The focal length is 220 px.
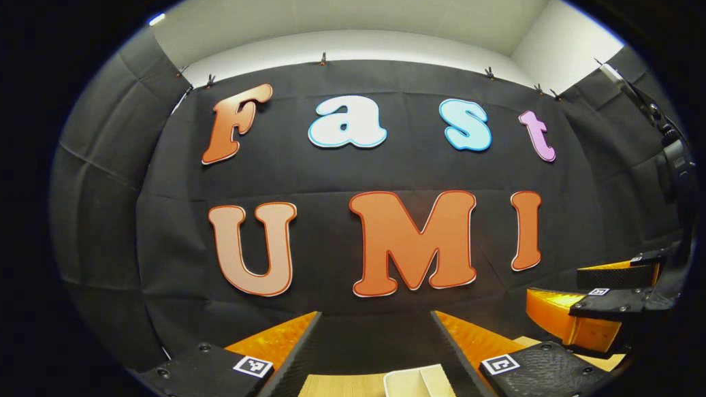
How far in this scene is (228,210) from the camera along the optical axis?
603 millimetres

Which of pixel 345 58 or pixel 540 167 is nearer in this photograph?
pixel 540 167

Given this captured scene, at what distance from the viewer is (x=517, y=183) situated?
0.611 meters

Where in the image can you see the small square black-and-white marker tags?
(252, 366)

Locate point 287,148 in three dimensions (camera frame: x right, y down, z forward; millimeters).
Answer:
(-205, -177, 643)

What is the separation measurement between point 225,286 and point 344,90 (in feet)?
2.810

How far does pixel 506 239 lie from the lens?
565 millimetres

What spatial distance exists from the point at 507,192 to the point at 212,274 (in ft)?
3.380

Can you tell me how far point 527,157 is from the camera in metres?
0.638

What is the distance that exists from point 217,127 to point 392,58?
80.5cm

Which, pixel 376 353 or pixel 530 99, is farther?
pixel 530 99

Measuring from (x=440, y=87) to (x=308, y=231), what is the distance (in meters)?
0.775

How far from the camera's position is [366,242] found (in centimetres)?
55.9

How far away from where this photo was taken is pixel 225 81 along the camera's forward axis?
2.516ft

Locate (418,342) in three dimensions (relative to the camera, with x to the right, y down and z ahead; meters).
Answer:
(0.190, 0.494, 0.504)

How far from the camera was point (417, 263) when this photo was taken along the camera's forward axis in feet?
1.778

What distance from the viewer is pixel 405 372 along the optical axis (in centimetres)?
43.3

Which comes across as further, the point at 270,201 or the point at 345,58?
the point at 345,58
